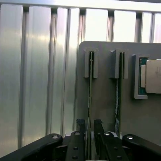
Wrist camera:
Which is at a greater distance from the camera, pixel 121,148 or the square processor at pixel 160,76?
square processor at pixel 160,76
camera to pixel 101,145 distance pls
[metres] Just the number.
0.094
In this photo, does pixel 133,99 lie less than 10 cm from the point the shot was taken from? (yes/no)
No
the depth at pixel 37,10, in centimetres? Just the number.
18.7
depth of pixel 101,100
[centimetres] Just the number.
18.0
